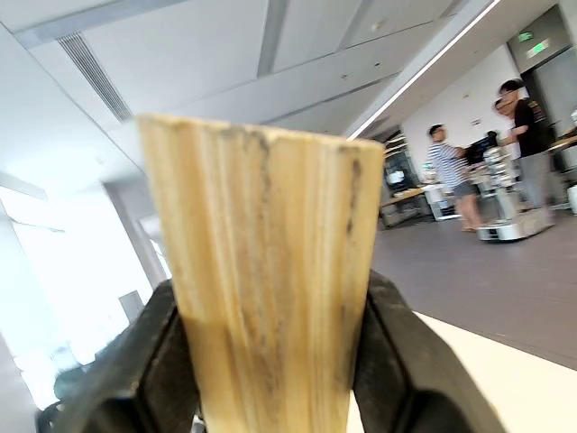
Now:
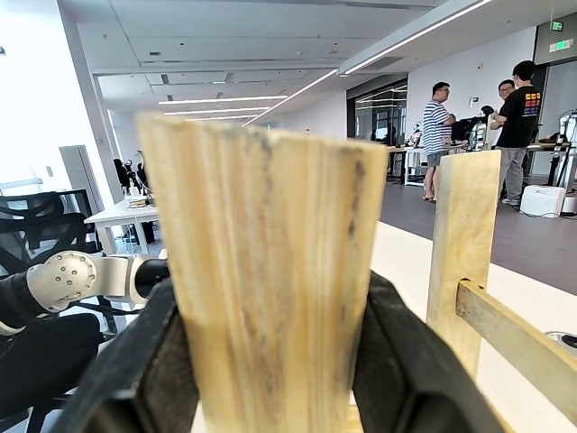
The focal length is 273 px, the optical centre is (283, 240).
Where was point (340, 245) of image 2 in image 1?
moved
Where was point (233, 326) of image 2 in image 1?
moved
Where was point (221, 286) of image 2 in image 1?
moved
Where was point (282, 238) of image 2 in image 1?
moved
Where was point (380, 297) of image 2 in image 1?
on the gripper
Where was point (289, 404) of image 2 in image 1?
moved
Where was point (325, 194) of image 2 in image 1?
moved
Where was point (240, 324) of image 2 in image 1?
moved
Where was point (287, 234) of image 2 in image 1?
moved
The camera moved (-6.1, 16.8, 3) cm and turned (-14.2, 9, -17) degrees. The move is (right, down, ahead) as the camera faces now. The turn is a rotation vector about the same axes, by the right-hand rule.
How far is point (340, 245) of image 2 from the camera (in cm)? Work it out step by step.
Match in image 1: it moved, so can't triangulate
Estimated depth ≈ 6.0 cm
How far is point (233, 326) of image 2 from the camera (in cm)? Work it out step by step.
Match in image 1: it moved, so can't triangulate
Estimated depth ≈ 6.4 cm
